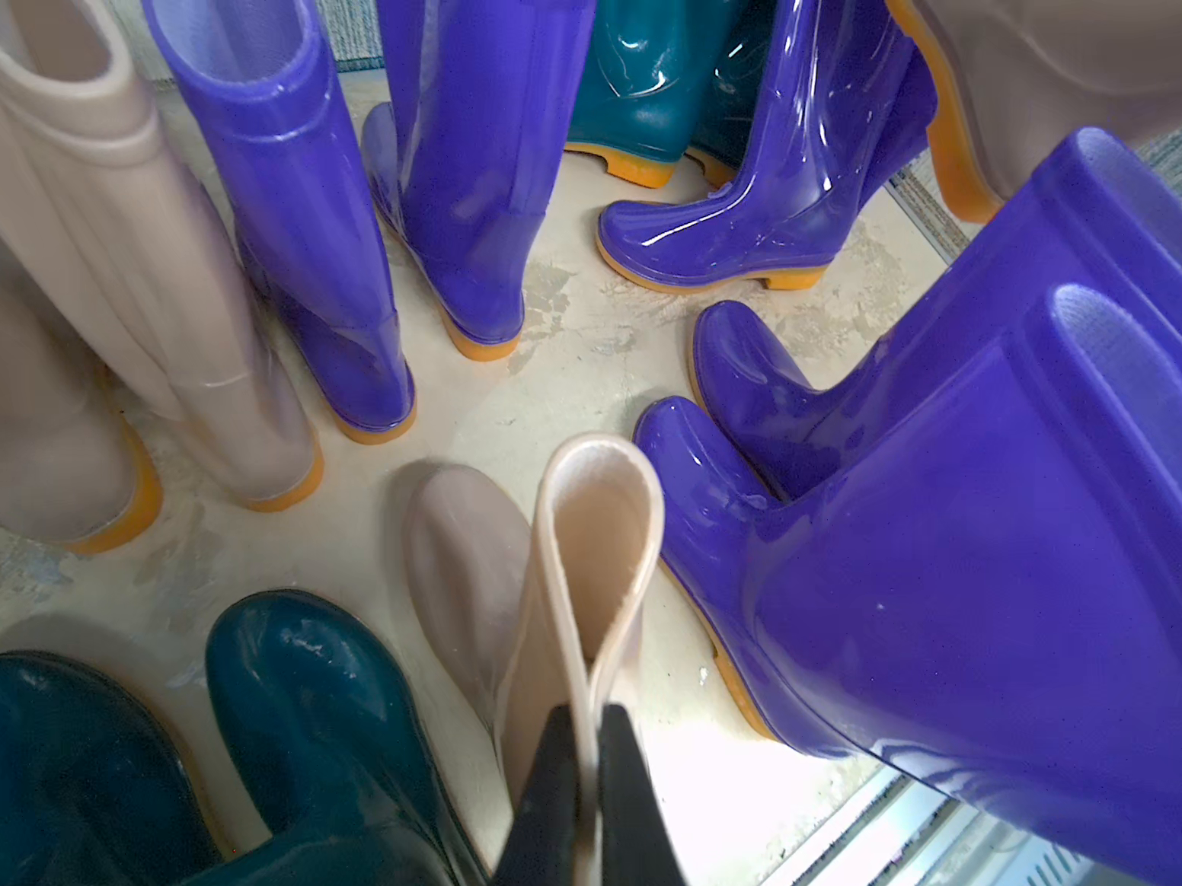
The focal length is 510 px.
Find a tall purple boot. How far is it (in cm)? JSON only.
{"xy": [247, 52], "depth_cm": 13.1}
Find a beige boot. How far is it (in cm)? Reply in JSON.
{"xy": [49, 49], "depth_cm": 11.7}
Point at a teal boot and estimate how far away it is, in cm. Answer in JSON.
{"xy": [657, 43], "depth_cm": 44.5}
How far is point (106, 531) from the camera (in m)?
0.291
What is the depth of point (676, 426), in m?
0.380
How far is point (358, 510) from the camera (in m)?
0.348
